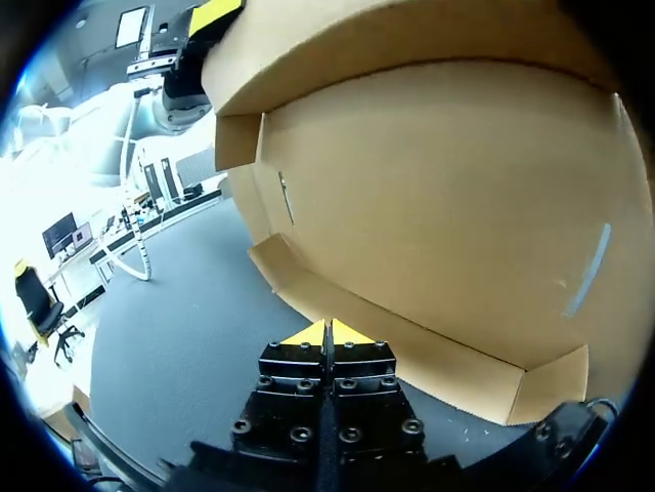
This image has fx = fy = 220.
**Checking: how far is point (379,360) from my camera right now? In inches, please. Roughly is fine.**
3 in

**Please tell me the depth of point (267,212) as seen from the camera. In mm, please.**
191 mm

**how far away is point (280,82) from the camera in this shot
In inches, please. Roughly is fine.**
3 in

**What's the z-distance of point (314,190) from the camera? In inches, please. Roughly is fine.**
5 in

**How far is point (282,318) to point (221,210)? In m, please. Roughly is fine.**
0.46 m

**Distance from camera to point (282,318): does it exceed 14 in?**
No

